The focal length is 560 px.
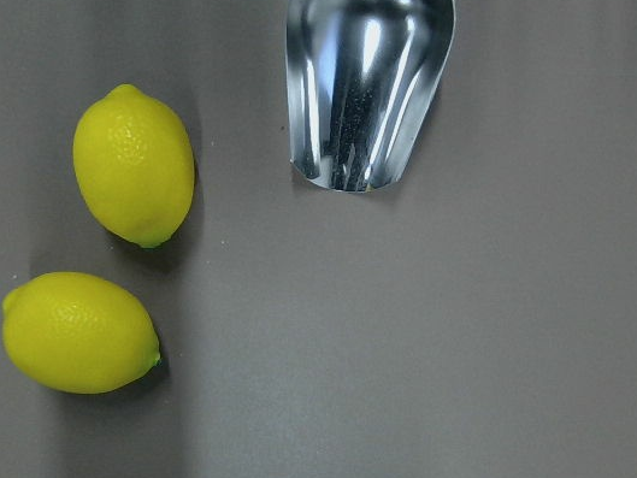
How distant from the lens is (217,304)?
1.211 feet

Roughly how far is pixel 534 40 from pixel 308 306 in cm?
22.9

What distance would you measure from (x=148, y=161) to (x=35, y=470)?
232 mm

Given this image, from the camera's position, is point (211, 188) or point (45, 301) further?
point (211, 188)

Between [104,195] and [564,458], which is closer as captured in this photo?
[104,195]

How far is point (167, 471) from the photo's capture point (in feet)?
1.236

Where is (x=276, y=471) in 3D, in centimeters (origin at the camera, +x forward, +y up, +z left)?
(37.9, -15.8, 2.9)

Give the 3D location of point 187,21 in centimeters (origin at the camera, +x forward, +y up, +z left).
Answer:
(35.4, 13.8, 8.3)

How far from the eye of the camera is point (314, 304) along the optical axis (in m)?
0.371

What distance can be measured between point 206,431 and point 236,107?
216 millimetres

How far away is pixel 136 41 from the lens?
1.162 feet

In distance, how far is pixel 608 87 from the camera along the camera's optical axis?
0.365 m

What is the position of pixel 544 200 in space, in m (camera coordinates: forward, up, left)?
(0.370, 0.026, -0.151)

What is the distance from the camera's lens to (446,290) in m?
0.373

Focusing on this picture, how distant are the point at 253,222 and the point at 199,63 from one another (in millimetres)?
107

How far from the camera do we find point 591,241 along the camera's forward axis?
0.373 m

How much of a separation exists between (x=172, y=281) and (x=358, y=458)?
17.4cm

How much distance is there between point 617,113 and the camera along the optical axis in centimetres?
36.7

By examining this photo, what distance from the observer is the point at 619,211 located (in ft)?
1.221

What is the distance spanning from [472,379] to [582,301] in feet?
0.301
